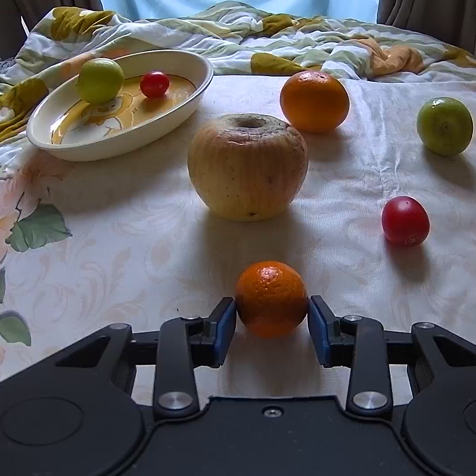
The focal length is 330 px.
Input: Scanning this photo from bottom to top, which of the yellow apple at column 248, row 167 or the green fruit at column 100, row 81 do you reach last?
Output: the green fruit
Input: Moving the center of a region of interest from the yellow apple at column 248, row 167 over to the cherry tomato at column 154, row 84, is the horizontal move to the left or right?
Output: left
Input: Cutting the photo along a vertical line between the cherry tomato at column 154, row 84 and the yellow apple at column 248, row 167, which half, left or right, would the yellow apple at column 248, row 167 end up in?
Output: right
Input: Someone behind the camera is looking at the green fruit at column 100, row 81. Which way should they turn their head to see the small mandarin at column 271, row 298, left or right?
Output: right
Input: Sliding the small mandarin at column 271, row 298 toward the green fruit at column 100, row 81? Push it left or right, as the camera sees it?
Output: left
